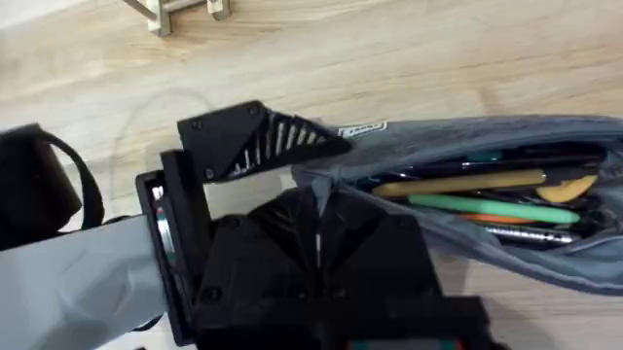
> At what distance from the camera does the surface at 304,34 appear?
0.333m.
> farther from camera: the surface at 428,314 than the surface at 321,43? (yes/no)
No.
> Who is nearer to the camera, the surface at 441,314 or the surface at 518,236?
The surface at 441,314.
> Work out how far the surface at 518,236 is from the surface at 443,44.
0.164m.
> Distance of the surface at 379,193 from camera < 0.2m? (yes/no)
No.
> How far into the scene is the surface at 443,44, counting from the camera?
0.299m.
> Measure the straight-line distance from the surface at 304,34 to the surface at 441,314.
0.292m.
